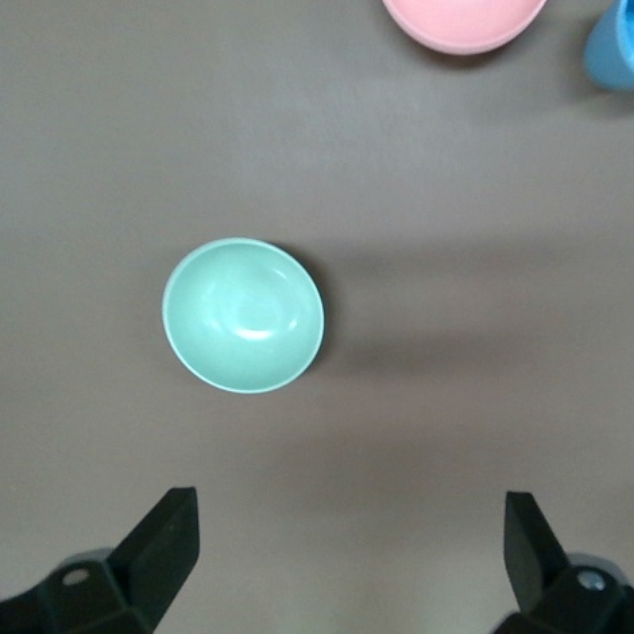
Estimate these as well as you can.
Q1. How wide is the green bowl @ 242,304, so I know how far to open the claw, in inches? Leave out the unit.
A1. 5

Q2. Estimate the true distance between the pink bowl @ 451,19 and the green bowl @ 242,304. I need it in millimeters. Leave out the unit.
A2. 299

